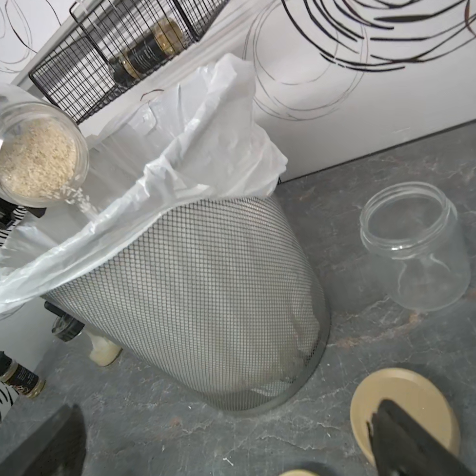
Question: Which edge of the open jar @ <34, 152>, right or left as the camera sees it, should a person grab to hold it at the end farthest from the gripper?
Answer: Left.

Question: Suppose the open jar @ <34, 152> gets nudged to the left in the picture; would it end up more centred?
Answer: No.

